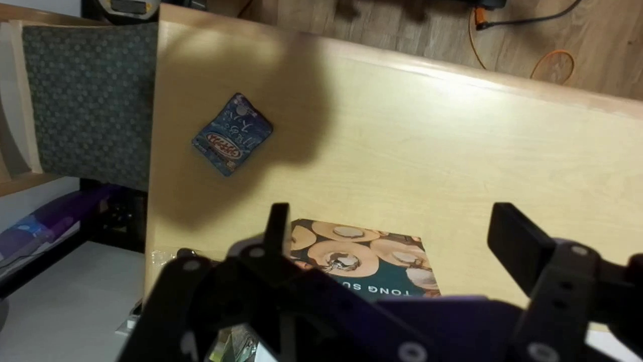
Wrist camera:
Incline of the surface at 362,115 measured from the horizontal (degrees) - 0°
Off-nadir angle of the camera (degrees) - 18°
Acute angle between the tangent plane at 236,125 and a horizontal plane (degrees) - 8°
